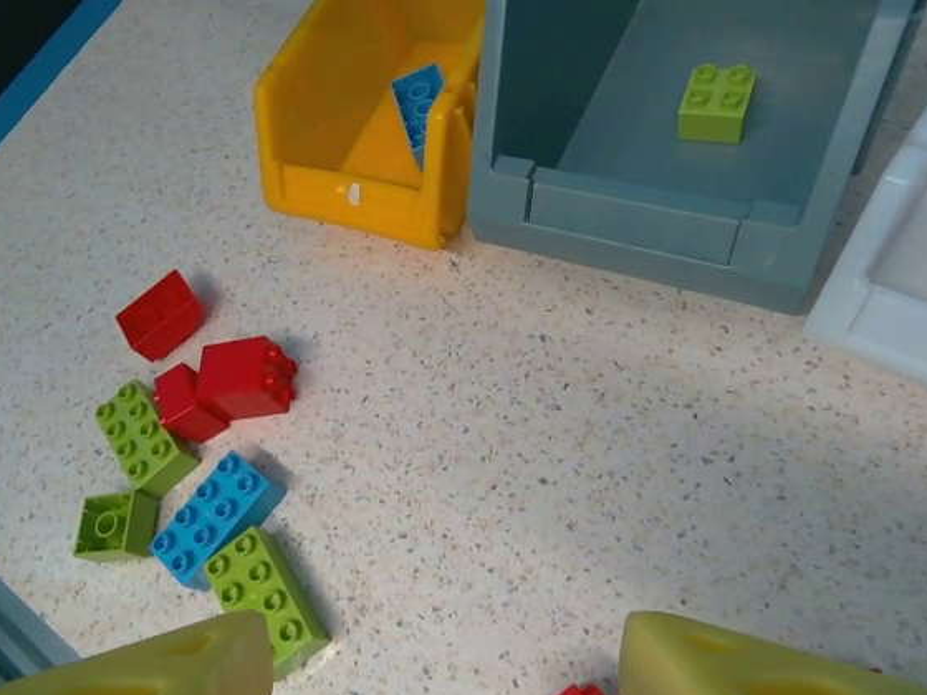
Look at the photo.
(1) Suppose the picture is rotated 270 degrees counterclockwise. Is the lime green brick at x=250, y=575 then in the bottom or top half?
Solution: top
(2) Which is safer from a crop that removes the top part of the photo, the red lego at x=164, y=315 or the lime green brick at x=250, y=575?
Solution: the lime green brick
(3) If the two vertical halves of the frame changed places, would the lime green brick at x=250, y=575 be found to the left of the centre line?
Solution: no
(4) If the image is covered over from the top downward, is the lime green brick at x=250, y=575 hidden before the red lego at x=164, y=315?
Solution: no
